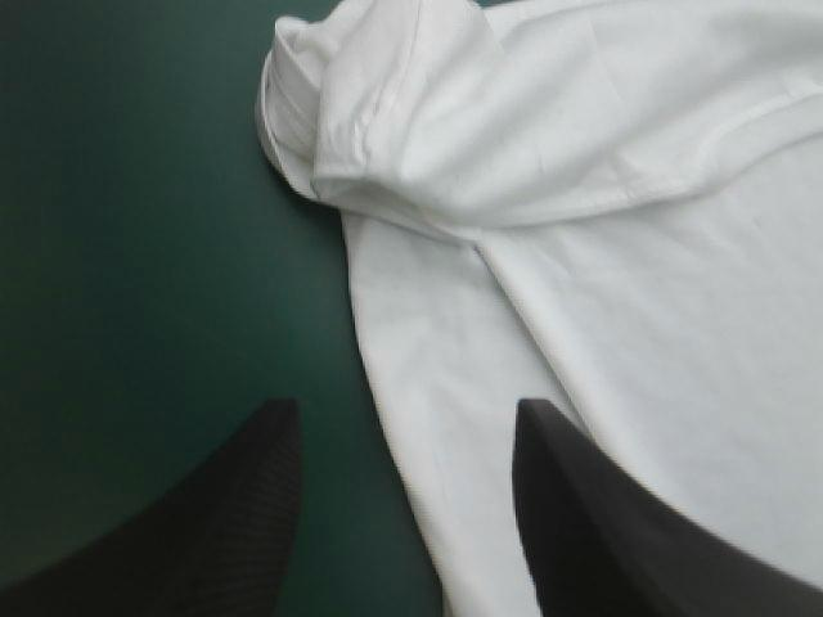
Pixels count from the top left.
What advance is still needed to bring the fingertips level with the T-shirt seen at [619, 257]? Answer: Approx. 18.5 centimeters.
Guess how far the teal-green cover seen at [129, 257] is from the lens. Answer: Approx. 27.5 centimeters.
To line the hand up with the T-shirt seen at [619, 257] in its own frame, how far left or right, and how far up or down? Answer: 10.1 centimeters to the right, 2.7 centimeters down.
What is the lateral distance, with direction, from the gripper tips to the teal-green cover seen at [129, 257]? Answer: 11.9 centimeters to the left.
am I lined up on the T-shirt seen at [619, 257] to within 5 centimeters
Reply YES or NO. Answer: NO.
